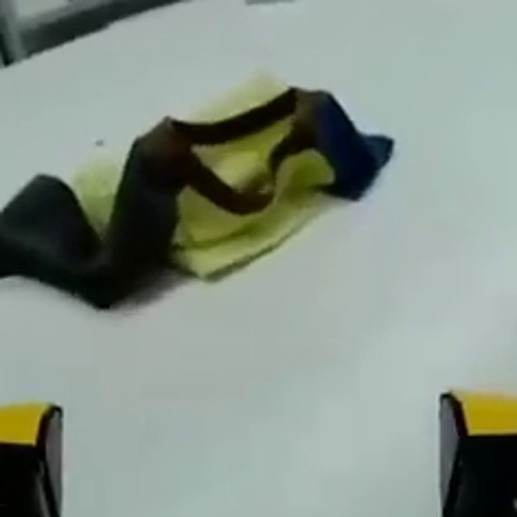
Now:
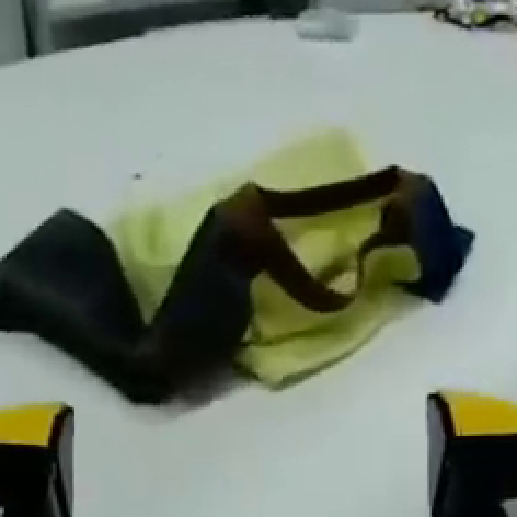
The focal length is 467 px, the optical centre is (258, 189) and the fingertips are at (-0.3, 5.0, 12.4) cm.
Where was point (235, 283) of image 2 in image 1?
[162, 199]
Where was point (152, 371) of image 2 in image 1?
[105, 277]
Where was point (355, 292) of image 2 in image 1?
[271, 195]
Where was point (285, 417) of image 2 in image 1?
[220, 302]
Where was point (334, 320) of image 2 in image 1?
[256, 221]
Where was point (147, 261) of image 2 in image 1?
[97, 196]
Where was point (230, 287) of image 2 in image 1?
[158, 202]
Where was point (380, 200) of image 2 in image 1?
[288, 119]
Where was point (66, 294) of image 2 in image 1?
[42, 236]
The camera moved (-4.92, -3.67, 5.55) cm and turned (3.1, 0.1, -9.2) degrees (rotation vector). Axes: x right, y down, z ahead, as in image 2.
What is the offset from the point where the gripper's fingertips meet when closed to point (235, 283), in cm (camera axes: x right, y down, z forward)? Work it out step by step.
Match in image 1: (162, 199)
Lens distortion: small
With the camera's turn undone = (162, 199) rotated by (-3.1, -0.1, 9.2) degrees = (159, 209)
Parallax in x = 159 − 235 = -76 px
Pixels from centre = 159 − 258 = -99 px
Depth = (focal length × move right − pixels from centre × move ahead) ÷ parallax = (467 × (-4.92) − (-99) × 5.55) ÷ (-76) = (-2297.64 − (-549.45)) ÷ (-76) = -1748.19 ÷ (-76) = 23.0 cm
Right of the camera = (x − centre x) × depth ÷ focal length = (235 − 258) × 23.0 ÷ 467 = -1.1 cm
Down from the camera = (y − centre y) × depth ÷ focal length = (283 − 189) × 23.0 ÷ 467 = 4.6 cm
From the fingertips = (right, down, depth) − fingertips = (-1.1, 4.6, 23.0) − (-0.3, 5.0, 12.4) = (-0.8, -0.4, 10.6) cm
Between the fingers? no
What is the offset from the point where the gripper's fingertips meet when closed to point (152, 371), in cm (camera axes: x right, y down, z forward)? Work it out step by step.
Match in image 1: (105, 277)
Lens distortion: too large to triangulate
Depth by eye ≈ 21.7 cm
Right of the camera ≈ -5.3 cm
Down from the camera ≈ 9.1 cm
From the fingertips = (right, down, depth) − fingertips = (-5.3, 9.1, 21.7) − (-0.3, 5.0, 12.4) = (-5.0, 4.1, 9.3) cm
Between the fingers? no
